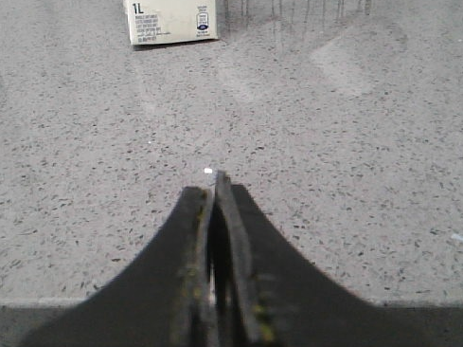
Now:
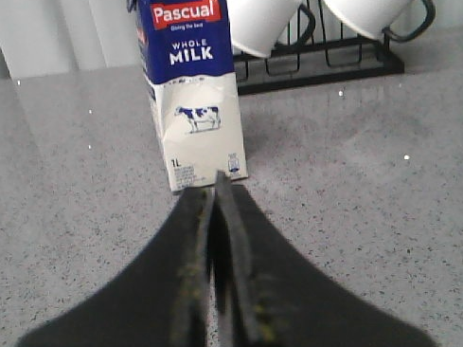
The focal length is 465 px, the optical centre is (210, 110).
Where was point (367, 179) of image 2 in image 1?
[347, 43]
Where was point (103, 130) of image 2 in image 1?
[62, 3]
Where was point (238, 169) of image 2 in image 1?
[207, 26]
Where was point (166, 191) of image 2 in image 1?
[125, 48]
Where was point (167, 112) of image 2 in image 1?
out of view
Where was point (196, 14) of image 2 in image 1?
out of view
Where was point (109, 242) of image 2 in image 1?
[56, 82]
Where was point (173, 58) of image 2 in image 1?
out of view
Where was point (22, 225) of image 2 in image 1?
out of view
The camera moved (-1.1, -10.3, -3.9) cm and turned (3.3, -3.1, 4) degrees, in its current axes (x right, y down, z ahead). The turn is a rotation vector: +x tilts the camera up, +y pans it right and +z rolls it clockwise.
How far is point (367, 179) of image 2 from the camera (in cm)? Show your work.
Same point in image 1: (347, 43)
Lens distortion: small
With the camera's turn undone = (347, 43) rotated by (-3.3, 3.1, -4) degrees = (370, 59)
Parallax in y = 59 − 179 = -120 px
Pixels from centre = 59 − 110 = -51 px
Depth = (focal length × move down − pixels from centre × move ahead) ÷ parallax = (465 × (-10.3) − (-51) × (-3.9)) ÷ (-120) = (-4789.5 − 198.9) ÷ (-120) = -4988.4 ÷ (-120) = 41.6 cm
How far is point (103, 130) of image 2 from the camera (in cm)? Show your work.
Same point in image 1: (62, 3)
Lens distortion: small
With the camera's turn undone = (62, 3) rotated by (-3.3, 3.1, -4) degrees = (85, 42)
Parallax in y = 42 − 130 = -88 px
Pixels from centre = 42 − 110 = -68 px
Depth = (focal length × move down − pixels from centre × move ahead) ÷ parallax = (465 × (-10.3) − (-68) × (-3.9)) ÷ (-88) = (-4789.5 − 265.2) ÷ (-88) = -5054.7 ÷ (-88) = 57.4 cm
